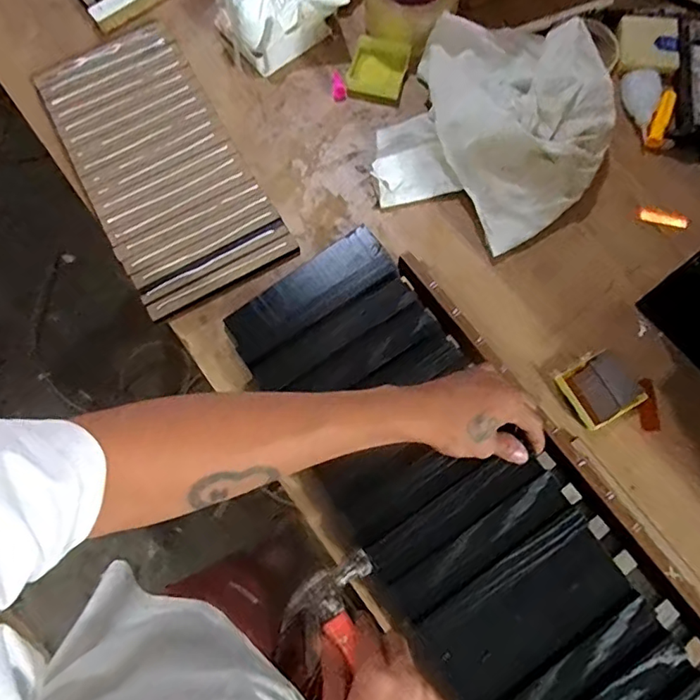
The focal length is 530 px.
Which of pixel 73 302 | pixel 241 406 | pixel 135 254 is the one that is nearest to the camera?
pixel 241 406

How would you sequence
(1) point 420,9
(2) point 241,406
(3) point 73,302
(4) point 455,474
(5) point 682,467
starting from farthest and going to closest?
1. (3) point 73,302
2. (1) point 420,9
3. (5) point 682,467
4. (4) point 455,474
5. (2) point 241,406

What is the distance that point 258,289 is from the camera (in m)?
0.585

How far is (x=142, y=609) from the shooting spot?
488 millimetres

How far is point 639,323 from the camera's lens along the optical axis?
563 mm

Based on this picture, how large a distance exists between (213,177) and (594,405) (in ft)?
1.605

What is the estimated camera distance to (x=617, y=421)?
537 mm

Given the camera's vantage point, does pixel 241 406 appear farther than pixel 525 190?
No

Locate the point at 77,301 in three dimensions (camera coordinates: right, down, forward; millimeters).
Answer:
(-808, -143, 1575)

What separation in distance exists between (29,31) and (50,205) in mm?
1096

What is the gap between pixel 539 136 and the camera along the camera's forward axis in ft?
1.805

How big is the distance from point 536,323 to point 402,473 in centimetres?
22.4

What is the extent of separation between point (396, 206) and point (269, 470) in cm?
36.1

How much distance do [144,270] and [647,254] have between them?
21.91 inches

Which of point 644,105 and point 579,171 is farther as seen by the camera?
point 644,105

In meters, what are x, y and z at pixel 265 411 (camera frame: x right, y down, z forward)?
(-0.058, 0.042, 0.363)

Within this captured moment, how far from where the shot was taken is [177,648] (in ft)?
1.468

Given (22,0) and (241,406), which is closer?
(241,406)

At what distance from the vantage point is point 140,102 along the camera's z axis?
65.4cm

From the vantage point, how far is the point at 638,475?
1.722 ft

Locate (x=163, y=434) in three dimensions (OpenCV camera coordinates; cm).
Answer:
(-11.3, 5.1, 32.3)

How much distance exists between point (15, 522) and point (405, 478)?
1.028 feet

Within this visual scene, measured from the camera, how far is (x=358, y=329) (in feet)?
1.716
